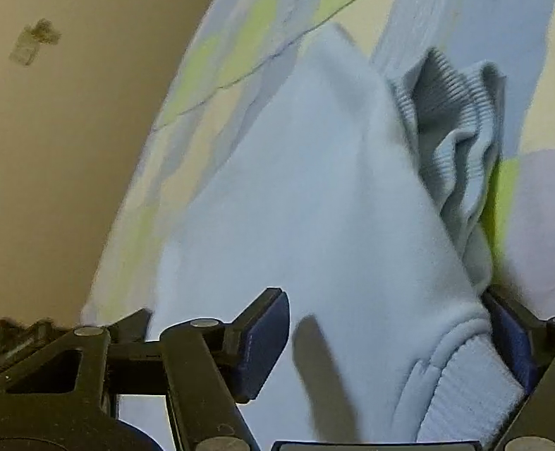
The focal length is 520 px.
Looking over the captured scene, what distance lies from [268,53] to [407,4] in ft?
0.887

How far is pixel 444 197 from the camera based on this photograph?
166 mm

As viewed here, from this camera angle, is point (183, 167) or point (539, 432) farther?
point (183, 167)

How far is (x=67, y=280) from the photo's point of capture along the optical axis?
65.30 inches

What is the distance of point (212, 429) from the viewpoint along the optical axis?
0.219ft

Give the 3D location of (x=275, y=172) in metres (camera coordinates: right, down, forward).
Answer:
(-0.001, -0.021, 0.212)

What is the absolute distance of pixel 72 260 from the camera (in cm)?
166.5

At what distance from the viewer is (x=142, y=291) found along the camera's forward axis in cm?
59.4

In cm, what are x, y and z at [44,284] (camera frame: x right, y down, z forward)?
(-79.0, 21.3, 163.0)

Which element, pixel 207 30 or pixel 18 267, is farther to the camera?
pixel 18 267

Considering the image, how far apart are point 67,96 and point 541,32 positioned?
67.21 inches

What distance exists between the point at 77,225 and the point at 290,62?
1.390m

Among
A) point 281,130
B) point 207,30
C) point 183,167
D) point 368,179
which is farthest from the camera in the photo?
point 207,30

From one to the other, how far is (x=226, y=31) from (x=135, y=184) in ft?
1.062

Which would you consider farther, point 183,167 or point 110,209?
point 110,209

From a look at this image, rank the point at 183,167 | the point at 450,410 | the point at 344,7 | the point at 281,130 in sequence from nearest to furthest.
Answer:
the point at 450,410
the point at 281,130
the point at 344,7
the point at 183,167

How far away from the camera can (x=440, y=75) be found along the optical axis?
184 mm

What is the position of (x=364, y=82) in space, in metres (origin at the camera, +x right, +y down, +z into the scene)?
(0.032, -0.053, 0.186)

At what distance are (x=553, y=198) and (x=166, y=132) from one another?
80.4 cm

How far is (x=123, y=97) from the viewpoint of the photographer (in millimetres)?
1699

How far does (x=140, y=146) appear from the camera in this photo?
1737 millimetres

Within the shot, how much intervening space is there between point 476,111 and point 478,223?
0.141 ft

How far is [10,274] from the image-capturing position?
158.3 cm
